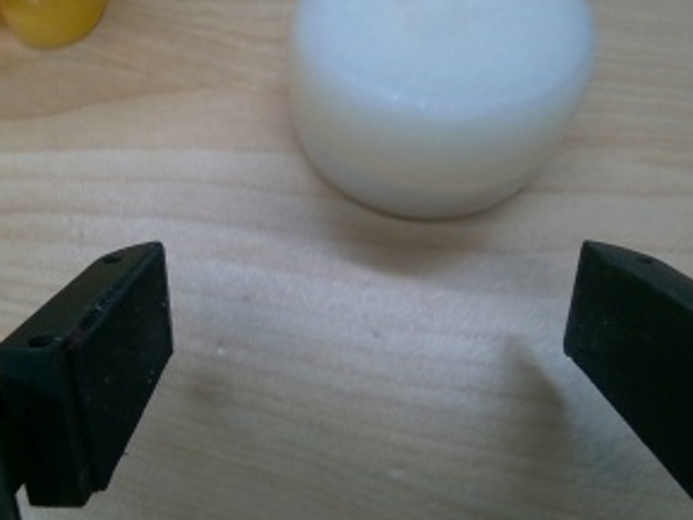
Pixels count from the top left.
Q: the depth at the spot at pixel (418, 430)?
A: 106 mm
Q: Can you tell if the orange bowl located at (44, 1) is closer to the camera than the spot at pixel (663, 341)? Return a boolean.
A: False
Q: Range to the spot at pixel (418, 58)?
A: 98 mm
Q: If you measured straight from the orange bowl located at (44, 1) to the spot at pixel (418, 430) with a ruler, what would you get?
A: 153 mm
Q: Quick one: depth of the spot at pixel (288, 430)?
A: 105 mm
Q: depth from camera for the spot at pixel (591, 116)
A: 143 mm
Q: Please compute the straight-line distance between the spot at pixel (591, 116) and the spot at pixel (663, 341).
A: 89 mm
